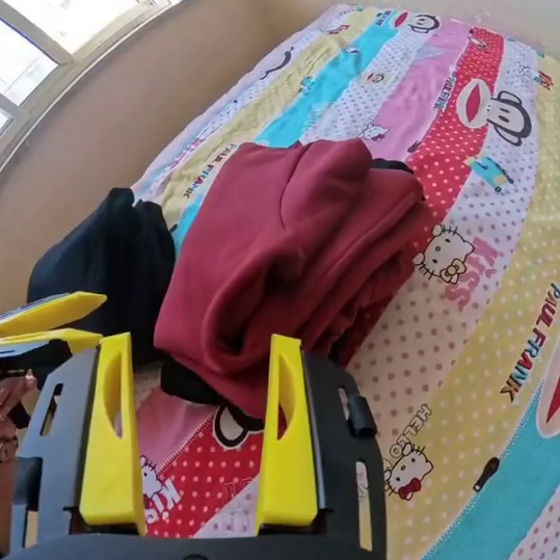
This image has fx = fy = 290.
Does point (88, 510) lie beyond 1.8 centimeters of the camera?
Yes
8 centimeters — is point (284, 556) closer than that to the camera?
Yes
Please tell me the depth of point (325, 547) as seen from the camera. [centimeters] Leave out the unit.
4.2
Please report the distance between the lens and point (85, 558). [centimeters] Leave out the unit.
2.7
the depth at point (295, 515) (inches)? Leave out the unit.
2.1
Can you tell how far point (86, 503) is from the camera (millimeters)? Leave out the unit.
41
